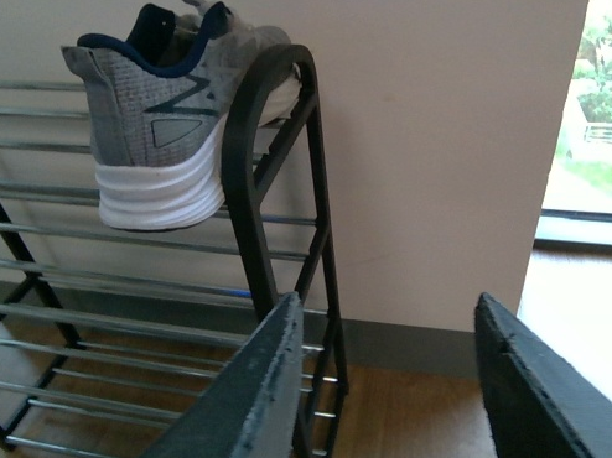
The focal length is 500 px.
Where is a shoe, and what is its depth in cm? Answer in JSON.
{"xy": [162, 86], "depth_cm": 28.0}
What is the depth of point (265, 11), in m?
0.48
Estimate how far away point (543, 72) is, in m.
0.49
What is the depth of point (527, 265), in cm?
64.5
